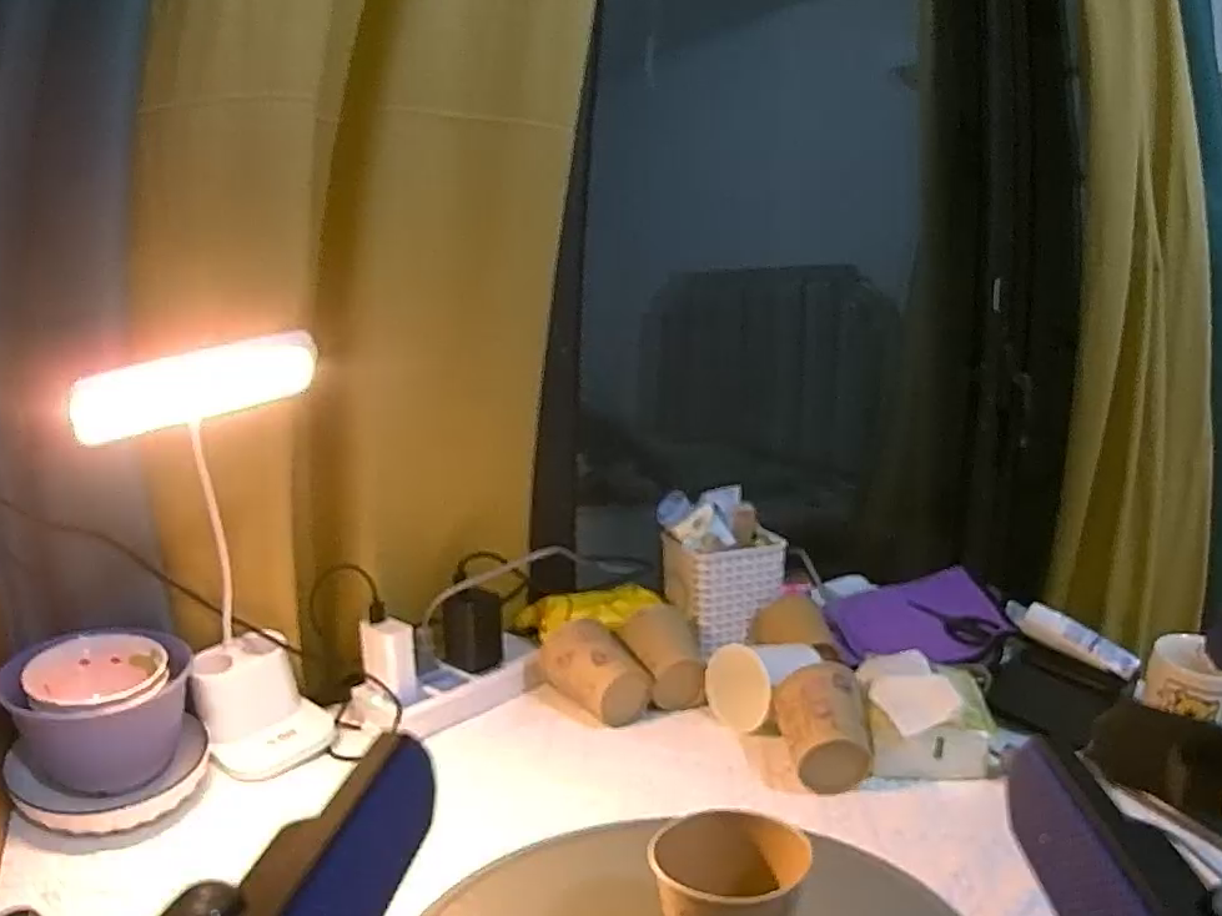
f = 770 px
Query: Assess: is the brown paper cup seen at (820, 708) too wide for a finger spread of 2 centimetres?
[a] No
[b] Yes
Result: b
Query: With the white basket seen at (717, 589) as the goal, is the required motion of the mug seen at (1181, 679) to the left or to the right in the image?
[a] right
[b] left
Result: b
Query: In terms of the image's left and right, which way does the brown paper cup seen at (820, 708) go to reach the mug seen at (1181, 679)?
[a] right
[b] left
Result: a
